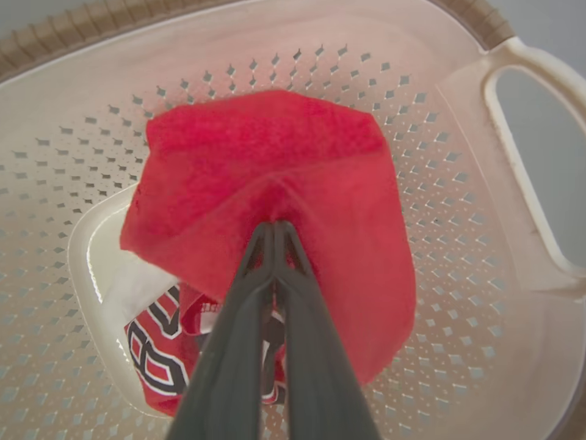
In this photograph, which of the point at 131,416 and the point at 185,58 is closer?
the point at 185,58

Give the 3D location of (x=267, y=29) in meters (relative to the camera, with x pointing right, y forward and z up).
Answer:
(-0.012, 0.140, 0.091)

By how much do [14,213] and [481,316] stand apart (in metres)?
0.29

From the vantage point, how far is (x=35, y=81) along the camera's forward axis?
4.53 inches

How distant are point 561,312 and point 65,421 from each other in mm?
274

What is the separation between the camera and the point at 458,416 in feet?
0.53

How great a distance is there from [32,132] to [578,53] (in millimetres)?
466

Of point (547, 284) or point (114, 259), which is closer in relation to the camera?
point (547, 284)

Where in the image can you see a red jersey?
[156,366]

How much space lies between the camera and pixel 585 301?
143mm

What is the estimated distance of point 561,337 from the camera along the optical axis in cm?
15.2

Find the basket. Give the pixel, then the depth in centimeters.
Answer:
(443, 153), 19.9 centimeters

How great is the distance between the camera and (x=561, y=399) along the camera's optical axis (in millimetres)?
138

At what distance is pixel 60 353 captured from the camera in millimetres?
180

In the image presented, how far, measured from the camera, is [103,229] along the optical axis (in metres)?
0.23

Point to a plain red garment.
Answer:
[272, 184]

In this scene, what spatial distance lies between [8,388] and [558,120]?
470 mm

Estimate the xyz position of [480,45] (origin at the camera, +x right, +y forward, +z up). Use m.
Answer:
(0.091, 0.144, 0.085)

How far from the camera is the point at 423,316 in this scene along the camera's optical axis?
0.775ft

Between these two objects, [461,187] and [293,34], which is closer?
[293,34]
